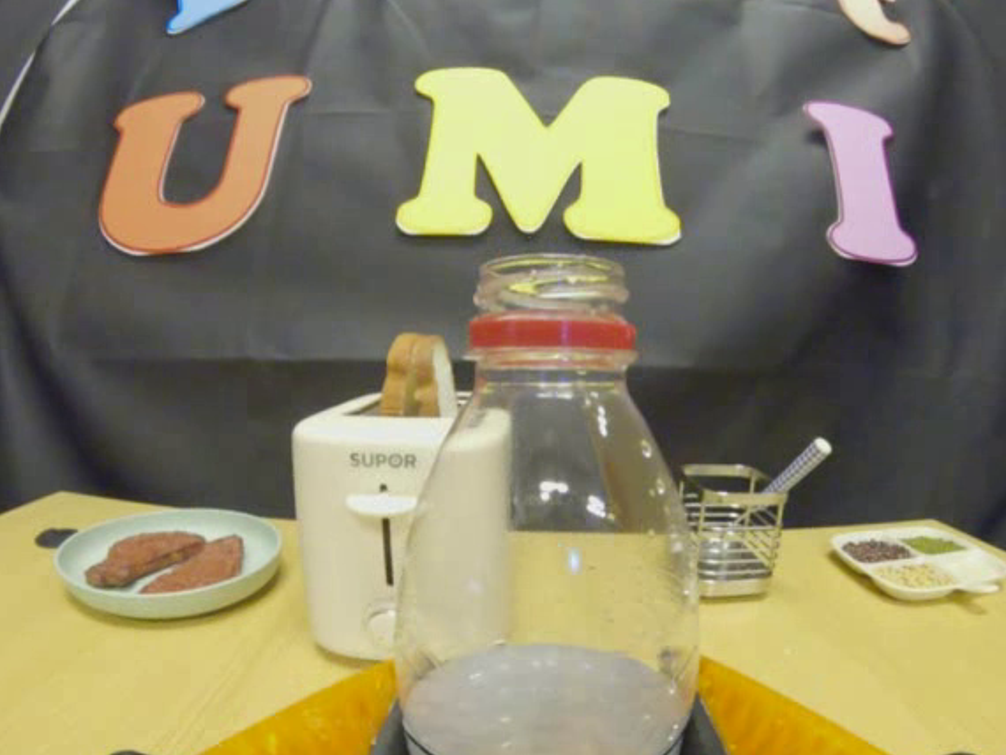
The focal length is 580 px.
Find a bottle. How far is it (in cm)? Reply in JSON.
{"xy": [549, 646], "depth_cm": 9.1}
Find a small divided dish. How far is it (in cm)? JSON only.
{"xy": [941, 572], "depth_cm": 43.8}
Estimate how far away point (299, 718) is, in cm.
10.0
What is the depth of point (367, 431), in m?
0.290
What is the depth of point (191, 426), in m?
0.619
